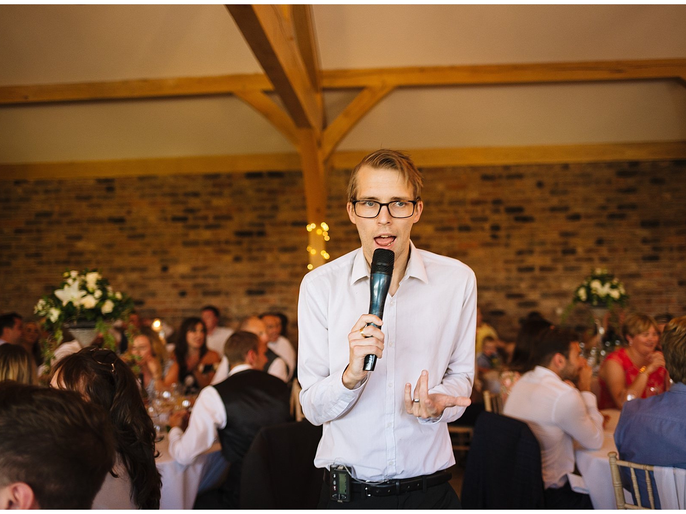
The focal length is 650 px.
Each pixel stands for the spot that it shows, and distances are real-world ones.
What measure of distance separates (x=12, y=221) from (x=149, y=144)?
2111mm

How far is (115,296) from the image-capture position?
4.09 metres

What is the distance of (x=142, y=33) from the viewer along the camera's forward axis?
6420 mm

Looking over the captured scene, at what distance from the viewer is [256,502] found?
2746 millimetres

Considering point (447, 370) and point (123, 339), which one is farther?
point (123, 339)

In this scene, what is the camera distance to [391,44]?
651 cm

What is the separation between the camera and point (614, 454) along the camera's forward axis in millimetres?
2402

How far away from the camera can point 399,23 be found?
20.8ft

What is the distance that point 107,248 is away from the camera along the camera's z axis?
8308mm

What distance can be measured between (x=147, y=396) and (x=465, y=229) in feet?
16.7

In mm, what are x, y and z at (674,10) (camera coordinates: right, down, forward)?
(3115, -2325, 6080)

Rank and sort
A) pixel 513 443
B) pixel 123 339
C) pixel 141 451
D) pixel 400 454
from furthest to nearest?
pixel 123 339 → pixel 513 443 → pixel 141 451 → pixel 400 454

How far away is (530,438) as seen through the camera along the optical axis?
9.57ft

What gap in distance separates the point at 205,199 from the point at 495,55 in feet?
12.7

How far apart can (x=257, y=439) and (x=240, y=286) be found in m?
5.39

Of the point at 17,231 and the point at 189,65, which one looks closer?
the point at 189,65

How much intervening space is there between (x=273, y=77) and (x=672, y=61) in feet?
13.8

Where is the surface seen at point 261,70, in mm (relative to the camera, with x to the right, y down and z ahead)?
(-831, -1914, 6744)

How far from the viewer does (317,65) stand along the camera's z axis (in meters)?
6.61

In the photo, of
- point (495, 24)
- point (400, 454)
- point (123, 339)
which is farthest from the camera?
point (495, 24)

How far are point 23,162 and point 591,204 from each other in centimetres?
711

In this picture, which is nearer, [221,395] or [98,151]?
[221,395]

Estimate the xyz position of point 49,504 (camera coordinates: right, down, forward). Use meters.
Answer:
(-0.57, 0.48, 1.29)
